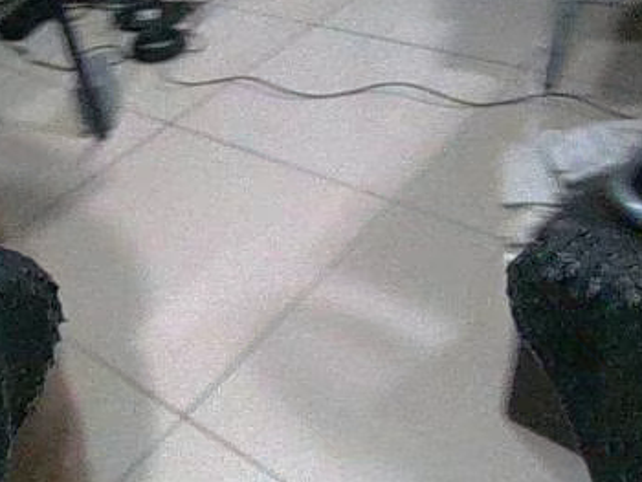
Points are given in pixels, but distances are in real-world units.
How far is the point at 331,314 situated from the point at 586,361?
3.344 feet

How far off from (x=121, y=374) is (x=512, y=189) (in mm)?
690

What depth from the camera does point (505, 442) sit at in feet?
3.07

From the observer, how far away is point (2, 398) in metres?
0.08

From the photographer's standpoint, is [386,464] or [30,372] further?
[386,464]

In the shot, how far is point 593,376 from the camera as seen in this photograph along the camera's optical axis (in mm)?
92

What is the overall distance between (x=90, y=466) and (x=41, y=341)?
913 mm

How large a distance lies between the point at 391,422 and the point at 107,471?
1.189 ft

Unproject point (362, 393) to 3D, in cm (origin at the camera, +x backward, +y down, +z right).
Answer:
(-100.0, 19.9, 4.9)

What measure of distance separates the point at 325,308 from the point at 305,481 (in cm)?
27.8

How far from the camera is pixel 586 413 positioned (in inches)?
3.71

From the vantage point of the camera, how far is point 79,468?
85.3 cm

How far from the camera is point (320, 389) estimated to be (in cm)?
100.6

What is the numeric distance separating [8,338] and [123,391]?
98.4cm

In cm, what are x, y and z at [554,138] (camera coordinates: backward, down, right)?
(-130.8, -17.2, 38.3)

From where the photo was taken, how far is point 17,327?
0.09 meters

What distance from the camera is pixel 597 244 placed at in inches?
3.83

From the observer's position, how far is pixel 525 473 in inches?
35.69

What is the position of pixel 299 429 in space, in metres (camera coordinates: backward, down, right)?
(-0.961, 0.239, -0.031)
